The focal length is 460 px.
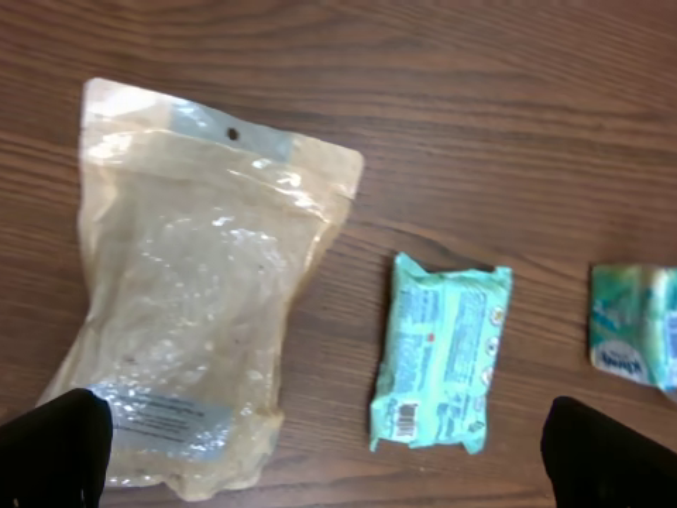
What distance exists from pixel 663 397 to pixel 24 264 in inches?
17.78

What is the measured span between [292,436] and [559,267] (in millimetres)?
218

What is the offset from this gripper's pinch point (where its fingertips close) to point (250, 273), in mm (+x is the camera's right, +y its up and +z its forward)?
(-45, 23, 161)

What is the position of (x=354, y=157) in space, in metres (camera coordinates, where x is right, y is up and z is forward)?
(0.009, 0.056, 0.267)

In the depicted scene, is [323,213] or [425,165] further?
[425,165]

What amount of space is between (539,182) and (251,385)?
23.4 centimetres

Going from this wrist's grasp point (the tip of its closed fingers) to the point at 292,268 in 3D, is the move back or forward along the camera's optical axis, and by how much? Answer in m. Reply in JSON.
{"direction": "forward", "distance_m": 0.170}

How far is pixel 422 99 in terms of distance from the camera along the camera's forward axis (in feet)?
0.991

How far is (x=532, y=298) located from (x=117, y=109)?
290 mm

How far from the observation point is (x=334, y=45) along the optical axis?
28.9 centimetres

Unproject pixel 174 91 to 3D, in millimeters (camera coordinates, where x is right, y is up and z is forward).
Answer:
(-100, 99, 273)

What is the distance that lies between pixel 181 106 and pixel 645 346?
316 mm

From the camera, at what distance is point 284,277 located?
0.862 feet

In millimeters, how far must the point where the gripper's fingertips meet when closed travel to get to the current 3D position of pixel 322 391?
215

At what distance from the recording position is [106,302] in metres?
0.241

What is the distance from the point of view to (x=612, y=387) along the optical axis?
0.343m

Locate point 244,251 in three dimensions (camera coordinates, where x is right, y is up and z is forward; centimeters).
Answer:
(-5.3, 0.1, 25.5)

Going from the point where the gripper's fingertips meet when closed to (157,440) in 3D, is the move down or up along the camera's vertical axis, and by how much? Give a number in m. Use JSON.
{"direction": "down", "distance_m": 0.070}

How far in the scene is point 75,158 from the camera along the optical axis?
0.868 ft

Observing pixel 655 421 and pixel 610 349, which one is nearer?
pixel 610 349

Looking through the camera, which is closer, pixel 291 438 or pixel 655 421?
pixel 291 438

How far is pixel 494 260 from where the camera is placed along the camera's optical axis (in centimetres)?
31.9

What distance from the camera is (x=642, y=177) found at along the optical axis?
0.336 meters

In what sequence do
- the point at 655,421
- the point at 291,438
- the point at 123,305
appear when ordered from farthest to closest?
the point at 655,421 > the point at 291,438 > the point at 123,305

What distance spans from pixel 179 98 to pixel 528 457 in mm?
341

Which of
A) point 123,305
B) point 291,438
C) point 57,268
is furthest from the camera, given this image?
point 291,438

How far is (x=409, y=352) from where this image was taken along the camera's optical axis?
0.933 feet
